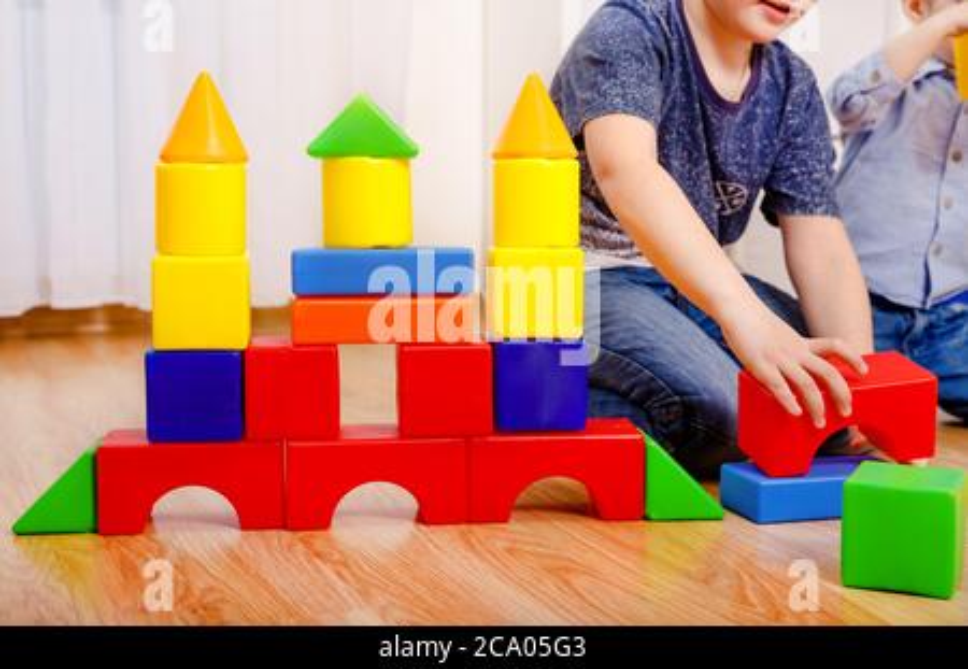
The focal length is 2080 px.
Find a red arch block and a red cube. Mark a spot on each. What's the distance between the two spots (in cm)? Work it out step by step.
Red arch block: at (874, 414), depth ≈ 182.4 cm
Red cube: at (291, 390), depth ≈ 174.1 cm
Offset in the image plane ≈ 50.4 cm
Depth offset = 182.4 - 174.1 = 8.3 cm
Straight-line distance = sqrt(offset in the image plane^2 + depth offset^2) = sqrt(50.4^2 + 8.3^2) = 51.1 cm
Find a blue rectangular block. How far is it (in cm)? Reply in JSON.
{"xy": [381, 272], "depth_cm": 175.5}
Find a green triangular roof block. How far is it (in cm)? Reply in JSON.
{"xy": [362, 134], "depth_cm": 175.3}
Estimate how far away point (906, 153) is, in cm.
240.1
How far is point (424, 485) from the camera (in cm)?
177.4
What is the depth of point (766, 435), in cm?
179.9
